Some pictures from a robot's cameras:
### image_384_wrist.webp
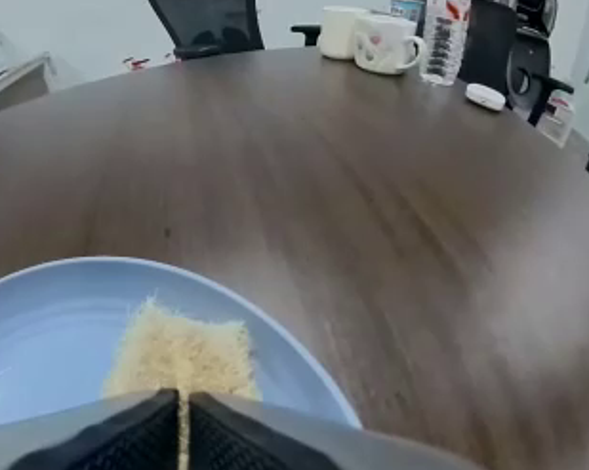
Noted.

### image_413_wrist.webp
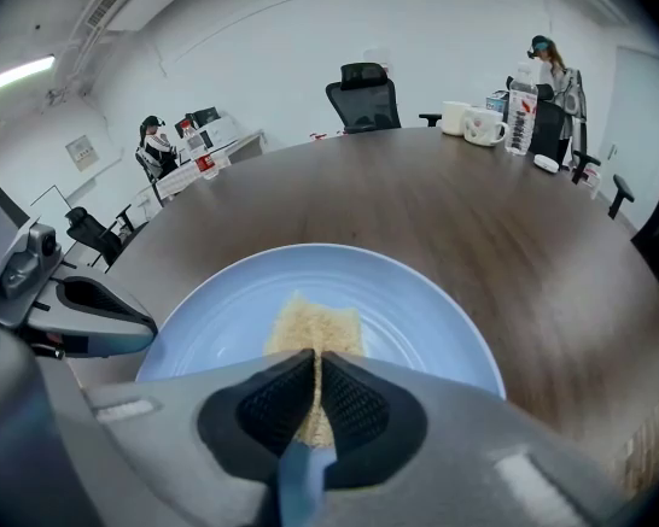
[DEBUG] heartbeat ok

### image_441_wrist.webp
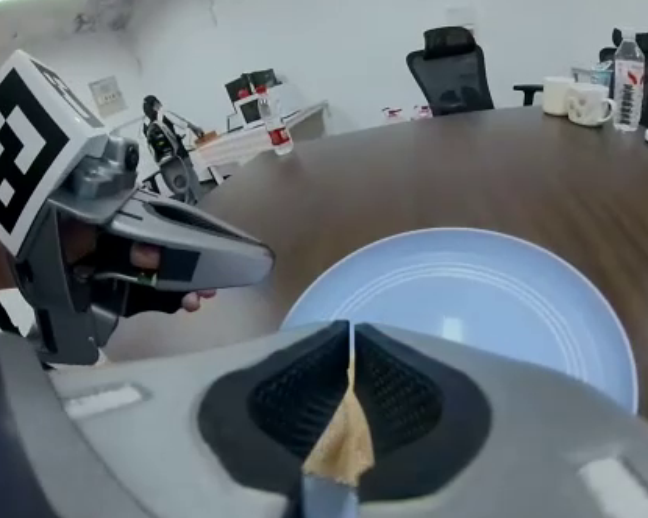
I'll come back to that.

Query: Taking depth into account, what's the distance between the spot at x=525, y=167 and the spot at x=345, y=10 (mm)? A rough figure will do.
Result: approx. 2890 mm
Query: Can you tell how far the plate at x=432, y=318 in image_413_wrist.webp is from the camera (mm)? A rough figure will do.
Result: approx. 113 mm
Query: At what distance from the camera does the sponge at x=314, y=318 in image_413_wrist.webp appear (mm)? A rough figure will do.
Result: approx. 128 mm
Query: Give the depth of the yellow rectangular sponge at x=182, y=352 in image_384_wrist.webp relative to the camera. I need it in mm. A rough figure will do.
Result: approx. 116 mm
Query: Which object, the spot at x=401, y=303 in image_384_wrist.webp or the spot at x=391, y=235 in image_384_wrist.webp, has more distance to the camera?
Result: the spot at x=391, y=235 in image_384_wrist.webp
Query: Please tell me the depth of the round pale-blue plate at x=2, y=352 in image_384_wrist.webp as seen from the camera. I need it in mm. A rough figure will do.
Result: approx. 98 mm
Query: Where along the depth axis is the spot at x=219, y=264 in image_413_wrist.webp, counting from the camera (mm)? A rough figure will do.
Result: approx. 223 mm
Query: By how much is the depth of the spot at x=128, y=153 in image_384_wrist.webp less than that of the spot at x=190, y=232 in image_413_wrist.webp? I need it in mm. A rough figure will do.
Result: 43 mm
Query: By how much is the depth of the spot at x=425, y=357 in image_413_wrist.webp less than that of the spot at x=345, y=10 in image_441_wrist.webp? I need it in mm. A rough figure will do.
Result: 1584 mm
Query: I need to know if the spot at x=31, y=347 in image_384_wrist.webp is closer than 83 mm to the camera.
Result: nope
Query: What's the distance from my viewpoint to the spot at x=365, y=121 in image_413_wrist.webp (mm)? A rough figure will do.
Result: approx. 1197 mm
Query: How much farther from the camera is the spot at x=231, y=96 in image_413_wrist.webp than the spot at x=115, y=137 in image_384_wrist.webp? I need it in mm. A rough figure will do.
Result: 1486 mm
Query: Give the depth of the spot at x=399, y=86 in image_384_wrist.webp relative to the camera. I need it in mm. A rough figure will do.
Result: approx. 473 mm
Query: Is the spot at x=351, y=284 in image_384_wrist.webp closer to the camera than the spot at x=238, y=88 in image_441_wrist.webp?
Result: yep
